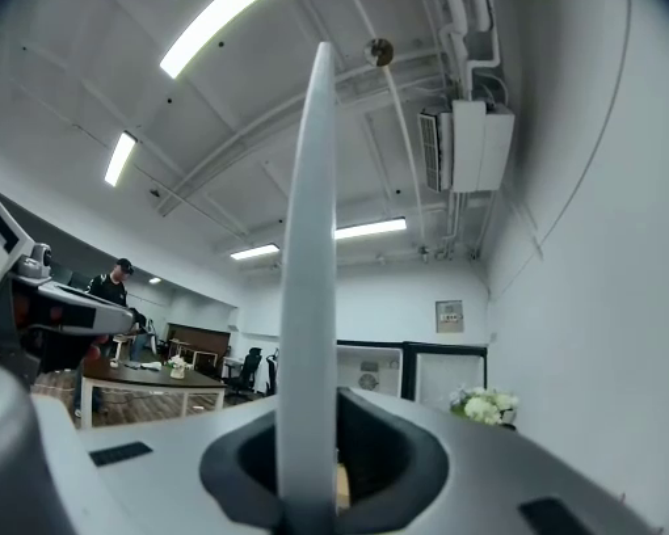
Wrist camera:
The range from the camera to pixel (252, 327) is 465 cm.
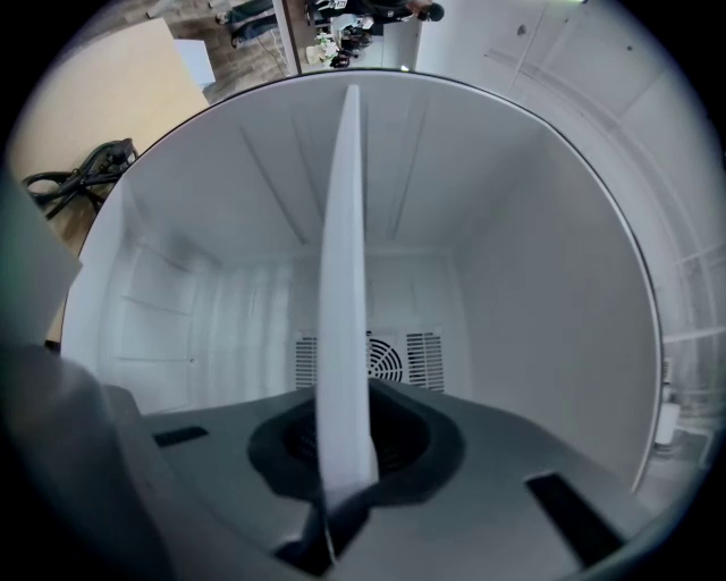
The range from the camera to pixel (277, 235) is 20 cm.
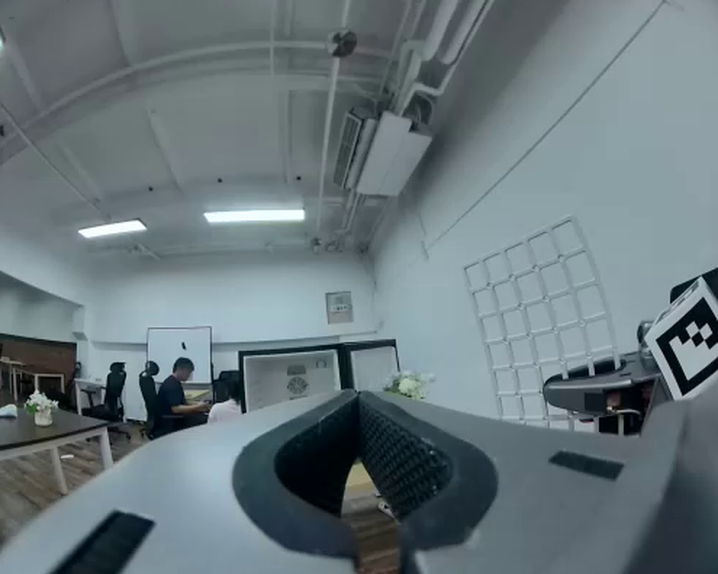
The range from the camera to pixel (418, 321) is 262 cm.
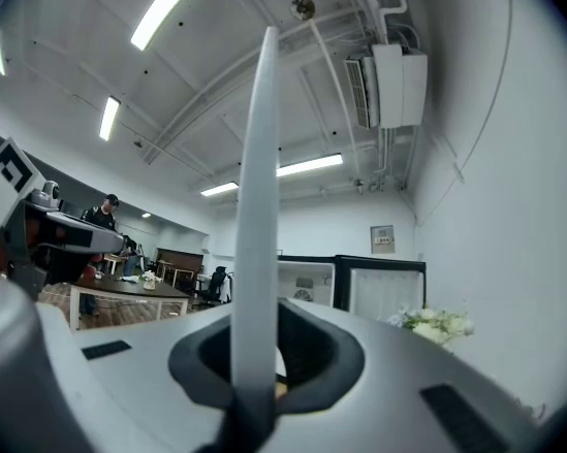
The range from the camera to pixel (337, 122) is 214 cm.
